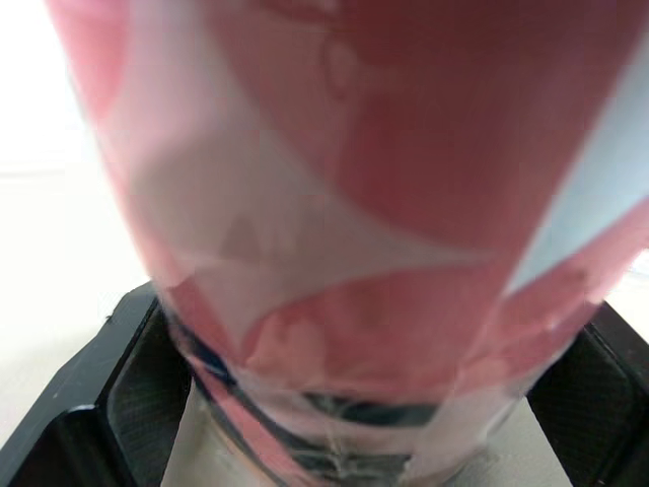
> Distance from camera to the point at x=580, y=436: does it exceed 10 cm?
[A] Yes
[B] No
B
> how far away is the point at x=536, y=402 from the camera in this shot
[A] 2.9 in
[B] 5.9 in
A
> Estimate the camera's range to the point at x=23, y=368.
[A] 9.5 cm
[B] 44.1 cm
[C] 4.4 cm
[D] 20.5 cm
A
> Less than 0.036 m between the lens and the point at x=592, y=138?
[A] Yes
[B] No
B
